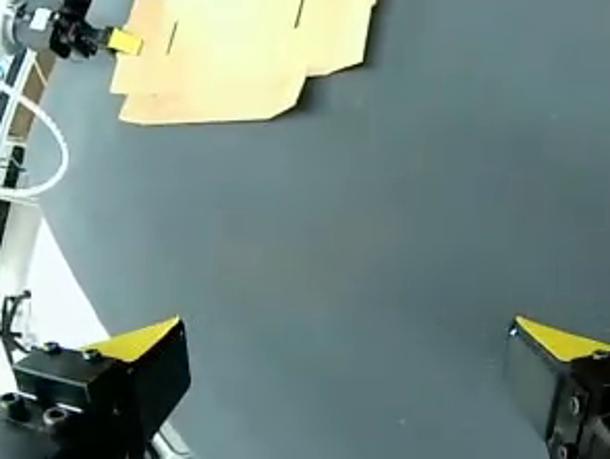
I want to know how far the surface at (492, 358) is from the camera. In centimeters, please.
22.7 centimeters
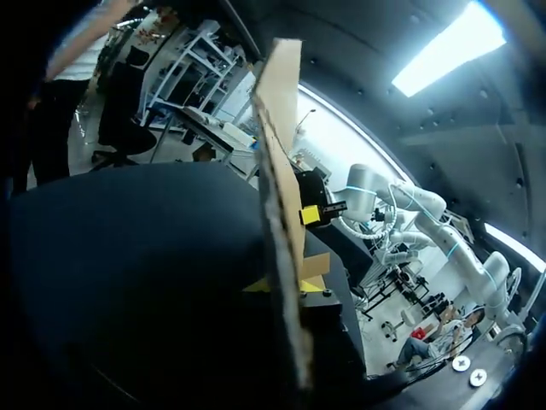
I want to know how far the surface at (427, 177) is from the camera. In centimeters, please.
357.4 centimeters
